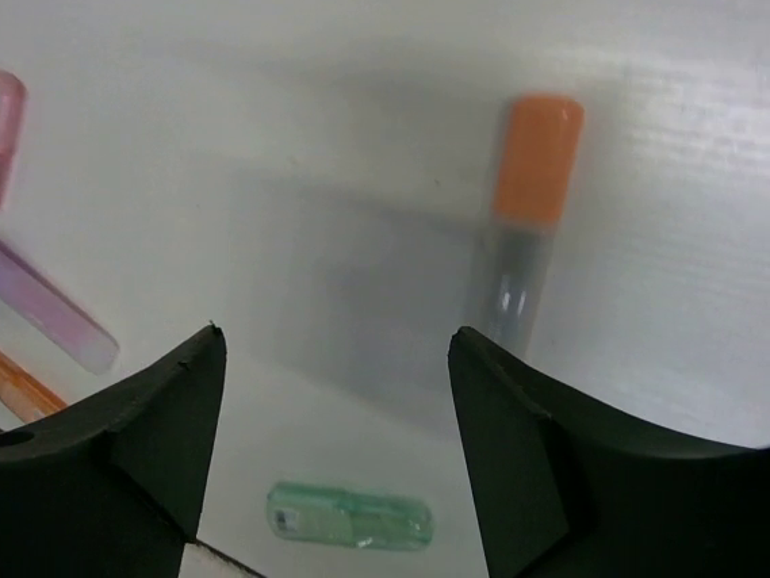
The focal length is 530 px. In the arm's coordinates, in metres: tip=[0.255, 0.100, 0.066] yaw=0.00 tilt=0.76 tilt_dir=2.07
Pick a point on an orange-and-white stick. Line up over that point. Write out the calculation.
Orange-and-white stick: at (527, 218)
Spot straight below the gripper: (418, 275)
Offset right in the picture ≈ 0.042 m
Offset up in the picture ≈ 0.027 m
Picture right, in the arm's axes = (cos(yaw), sin(yaw)) = (cos(0.00), sin(0.00)) = (1.000, 0.000)
Picture up, in the arm's axes = (-sin(yaw), cos(yaw)) = (0.000, 1.000)
Move = offset right × picture right + offset up × picture up = 0.042 × (1.000, 0.000) + 0.027 × (0.000, 1.000) = (0.042, 0.027) m
New position = tip + move = (0.255, 0.100) + (0.042, 0.027) = (0.297, 0.127) m
Distance to move = √(0.042² + 0.027²) = 0.050 m
Already lined up (within 0.02 m)? 0.050 ≥ 0.02, so no
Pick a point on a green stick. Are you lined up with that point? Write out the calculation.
Green stick: at (349, 517)
Spot straight below the gripper: (418, 275)
Offset right in the picture ≈ -0.029 m
Offset up in the picture ≈ -0.119 m
Picture right, in the arm's axes = (cos(yaw), sin(yaw)) = (cos(0.00), sin(0.00)) = (1.000, 0.000)
Picture up, in the arm's axes = (-sin(yaw), cos(yaw)) = (0.000, 1.000)
Move = offset right × picture right + offset up × picture up = -0.029 × (1.000, 0.000) + (-0.119) × (0.000, 1.000) = (-0.029, -0.119) m
New position = tip + move = (0.255, 0.100) + (-0.029, -0.119) = (0.226, -0.019) m
Distance to move = √((-0.029)² + (-0.119)²) = 0.122 m
Lined up (within 0.02 m)? 0.122 ≥ 0.02, so no
